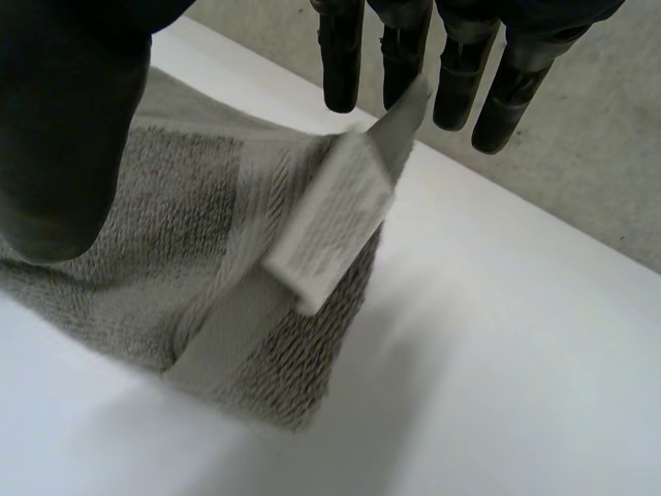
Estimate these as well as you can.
- From where this photo was taken, how far away is the surface at (643, 74)? No need to be exact. Tell me briefly.
- The surface at (643, 74) sits about 0.48 m away.
- Find the distance between the surface at (406, 352) and the camera. No need to be exact. Tell me briefly.
- 0.31 m.
- how far apart the surface at (624, 184) and the surface at (581, 240)
No need to be exact. Tell me briefly.
- About 0.09 m, straight-line.
- Which of these two is further from the camera: the surface at (369, 332), the surface at (185, 446)? Tell me briefly.
- The surface at (369, 332) lies farther out.
